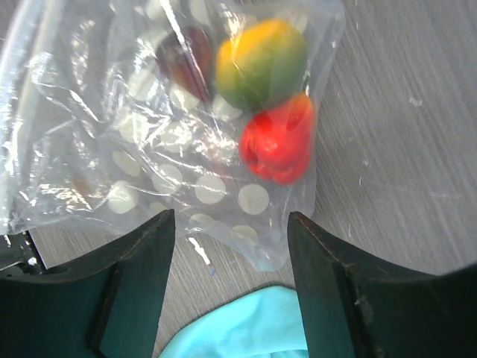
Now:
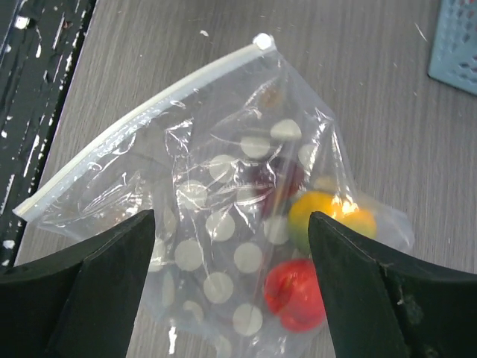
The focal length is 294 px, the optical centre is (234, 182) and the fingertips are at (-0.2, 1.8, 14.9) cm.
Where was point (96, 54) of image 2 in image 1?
out of view
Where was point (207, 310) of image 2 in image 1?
[213, 213]
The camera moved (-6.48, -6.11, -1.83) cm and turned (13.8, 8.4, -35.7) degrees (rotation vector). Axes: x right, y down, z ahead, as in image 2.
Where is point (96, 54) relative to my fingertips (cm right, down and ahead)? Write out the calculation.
Match in image 1: out of view, so can't triangulate
Estimated depth ~ 29.5 cm
Right of the camera ~ -14.0 cm
Down from the camera ~ -13.0 cm
From the fingertips = (right, down, depth) - fingertips = (-14.0, -13.0, 29.5) - (-0.2, 1.8, 14.9) = (-13.8, -14.8, 14.6) cm
Is that point where the fingertips would close? no
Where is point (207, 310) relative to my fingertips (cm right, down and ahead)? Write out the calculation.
Match in image 1: (213, 213)
Lens distortion: small
With the camera's turn undone = (213, 213) rotated by (-13.8, -8.4, 35.7) degrees = (132, 251)
Disparity in x = 132 - 207 = -75 px
Pixels from centre = 132 - 234 = -102 px
Depth = (focal length * move right - pixels from centre * move ahead) / disparity = (294 * (-6.48) - (-102) * (-1.83)) / (-75) = (-1905.12 - 186.66) / (-75) = -2091.78 / (-75) = 27.9 cm
Right of the camera = (x - centre x) * depth / focal length = (207 - 234) * 27.9 / 294 = -2.6 cm
Down from the camera = (y - centre y) * depth / focal length = (310 - 182) * 27.9 / 294 = 12.1 cm
From the fingertips = (right, down, depth) - fingertips = (-2.6, 12.1, 27.9) - (-0.2, 1.8, 14.9) = (-2.4, 10.3, 13.0) cm
Is that point where the fingertips would close? no
